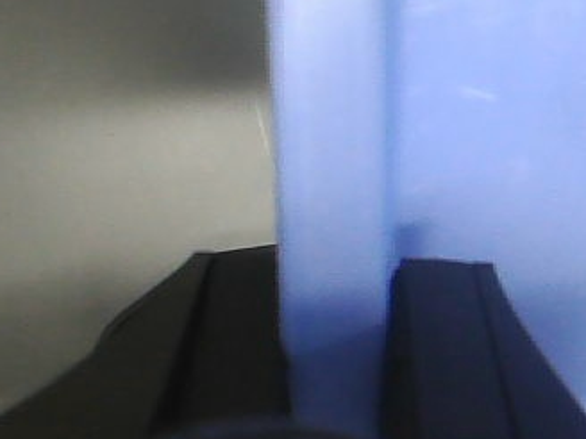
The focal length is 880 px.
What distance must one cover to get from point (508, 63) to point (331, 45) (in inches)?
2.07

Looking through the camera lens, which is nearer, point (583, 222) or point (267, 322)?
point (267, 322)

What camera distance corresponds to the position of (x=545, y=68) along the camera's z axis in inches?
5.23

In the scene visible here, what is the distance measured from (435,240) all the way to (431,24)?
0.114 ft

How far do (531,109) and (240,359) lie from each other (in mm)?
70

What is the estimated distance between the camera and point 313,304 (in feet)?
0.32

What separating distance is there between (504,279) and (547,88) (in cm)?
3.2

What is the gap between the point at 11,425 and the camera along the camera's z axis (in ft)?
0.24

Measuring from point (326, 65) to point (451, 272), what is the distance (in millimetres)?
30

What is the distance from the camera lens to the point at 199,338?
92mm

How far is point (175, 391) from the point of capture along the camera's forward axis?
82 millimetres

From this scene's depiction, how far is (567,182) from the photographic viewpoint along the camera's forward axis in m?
0.14

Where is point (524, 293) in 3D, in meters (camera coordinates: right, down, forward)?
(0.038, 0.012, 0.148)

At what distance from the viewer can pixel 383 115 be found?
92mm

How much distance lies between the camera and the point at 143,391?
0.08 meters

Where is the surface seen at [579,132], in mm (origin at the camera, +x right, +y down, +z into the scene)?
(45, -14, 138)

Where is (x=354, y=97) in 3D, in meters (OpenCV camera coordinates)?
(0.006, -0.013, 0.091)

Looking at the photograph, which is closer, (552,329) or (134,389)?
(134,389)

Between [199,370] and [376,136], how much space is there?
30 millimetres

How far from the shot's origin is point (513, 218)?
0.468 ft

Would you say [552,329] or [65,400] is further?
[552,329]
